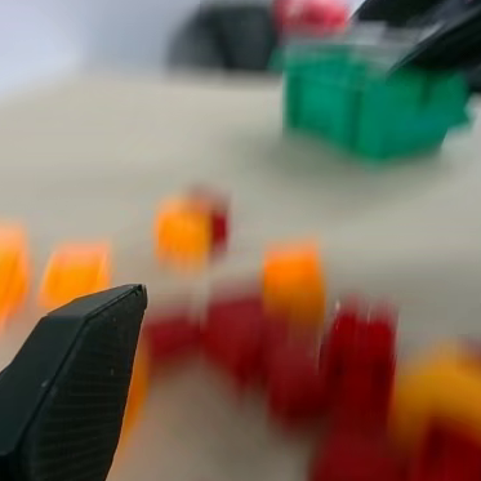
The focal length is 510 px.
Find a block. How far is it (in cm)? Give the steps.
Pixel: (292, 268)
Edges: (263, 284), (324, 284)
Size in pixels = 324 − 263 = 61 px
Real size ≈ 3.1 cm
Depth = focal length × real size / size in pixels = 510 × 3.1 / 61 = 25.9 cm
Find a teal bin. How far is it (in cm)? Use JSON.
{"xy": [378, 114], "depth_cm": 46.6}
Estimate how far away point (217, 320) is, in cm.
23.8
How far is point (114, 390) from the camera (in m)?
0.085
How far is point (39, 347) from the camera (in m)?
0.069
